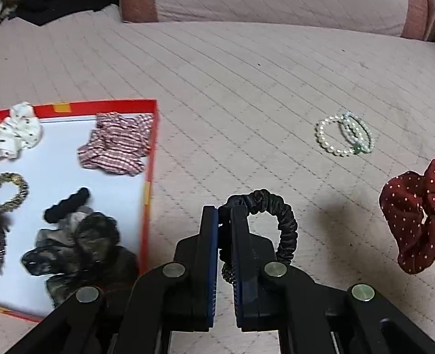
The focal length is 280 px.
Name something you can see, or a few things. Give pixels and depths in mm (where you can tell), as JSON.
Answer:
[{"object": "thin black scrunchie", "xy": [274, 213]}, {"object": "red-and-white checked scrunchie", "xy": [117, 145], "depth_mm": 288}, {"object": "pearl bracelets", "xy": [345, 133]}, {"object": "white scrunchie", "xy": [14, 131], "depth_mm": 288}, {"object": "gold ring-shaped hair tie", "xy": [7, 190]}, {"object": "pink quilted bed", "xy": [249, 73], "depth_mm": 409}]

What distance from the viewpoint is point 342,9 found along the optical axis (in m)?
0.516

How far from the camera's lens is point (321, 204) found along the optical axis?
284 mm

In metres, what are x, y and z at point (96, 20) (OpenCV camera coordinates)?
(-0.286, -0.353, 0.530)

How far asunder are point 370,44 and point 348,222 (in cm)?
44.4

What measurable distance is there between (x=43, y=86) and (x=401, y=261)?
52.9 cm

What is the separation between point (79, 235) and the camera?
20.3 centimetres

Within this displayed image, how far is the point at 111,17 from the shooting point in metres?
0.545

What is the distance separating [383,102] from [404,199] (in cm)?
28.8

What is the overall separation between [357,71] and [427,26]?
16.59 inches

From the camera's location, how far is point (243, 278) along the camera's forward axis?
75 mm

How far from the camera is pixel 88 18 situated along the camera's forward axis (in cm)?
52.9

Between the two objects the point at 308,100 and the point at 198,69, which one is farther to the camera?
the point at 198,69

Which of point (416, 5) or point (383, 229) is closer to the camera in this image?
point (383, 229)

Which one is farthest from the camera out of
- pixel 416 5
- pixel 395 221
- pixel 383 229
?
pixel 416 5

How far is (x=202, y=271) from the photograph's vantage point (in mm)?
80

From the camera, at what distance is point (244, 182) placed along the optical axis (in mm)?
300

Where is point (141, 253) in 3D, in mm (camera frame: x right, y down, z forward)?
(-63, 65, 224)
